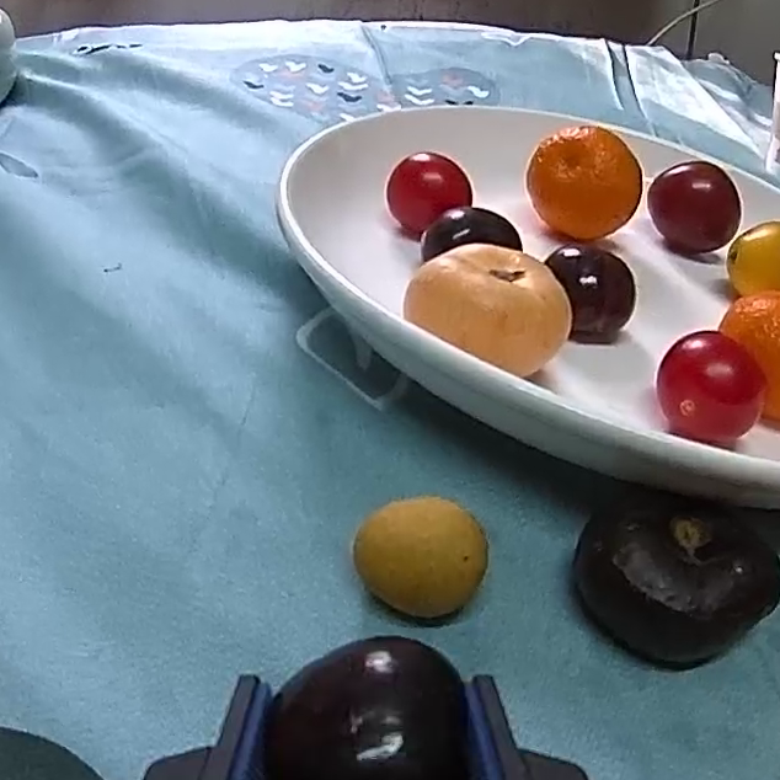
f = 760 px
**Using only one horizontal arrow key, which one, left or right, walks a crosshair from the small yellow-green fruit at (421, 554) onto the dark mangosteen?
Options: right | left**
right

**Which direction would be a mistaken instruction for sliding from the dark mangosteen over to the dark purple plum in this image, left or right?
Options: left | right**
right

**Is it correct to say that the dark mangosteen sits nearer to the camera than the dark purple plum?
Options: yes | no**
no

**Adding atmospheric haze in post, where far objects fade toward gray, which of the dark mangosteen or the dark purple plum would fade more toward gray?
Options: the dark mangosteen | the dark purple plum**
the dark mangosteen

